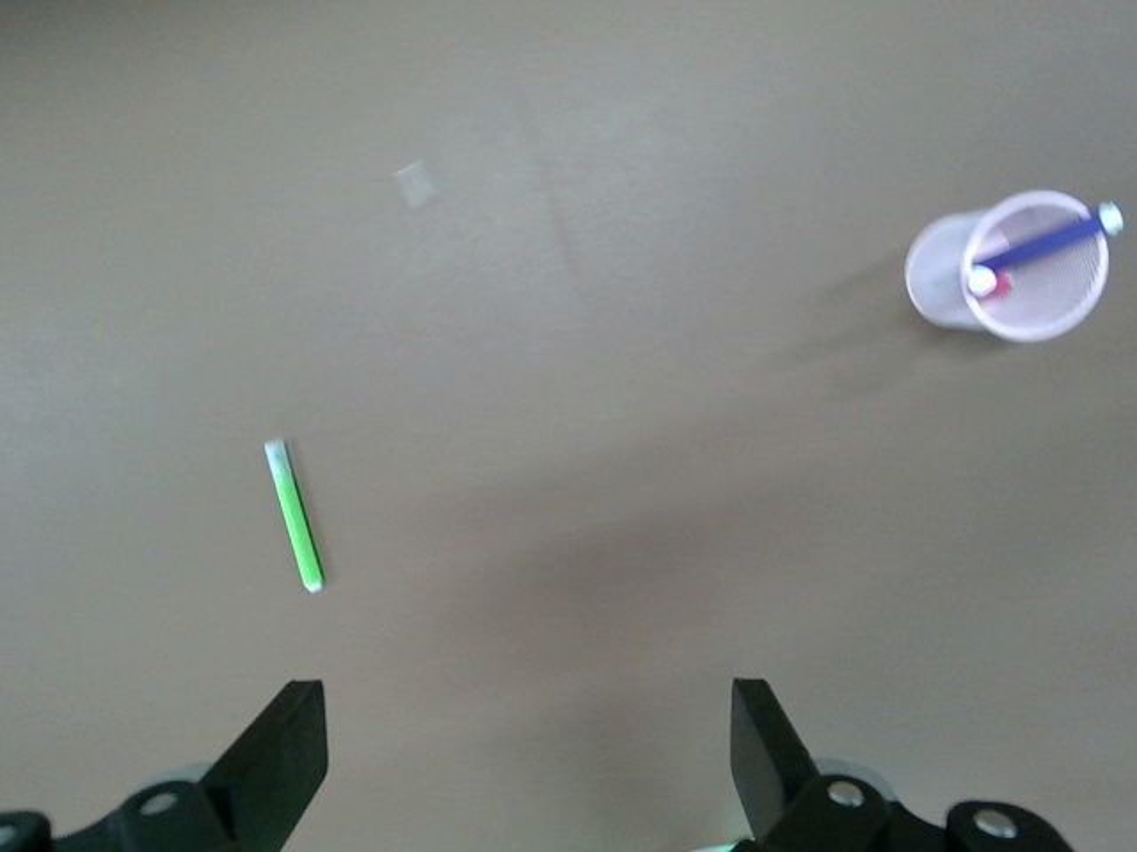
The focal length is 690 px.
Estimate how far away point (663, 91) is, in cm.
50.8
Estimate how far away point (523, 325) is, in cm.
54.7
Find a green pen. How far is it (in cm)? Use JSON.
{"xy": [274, 448], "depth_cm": 57.4}
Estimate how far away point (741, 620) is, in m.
0.589
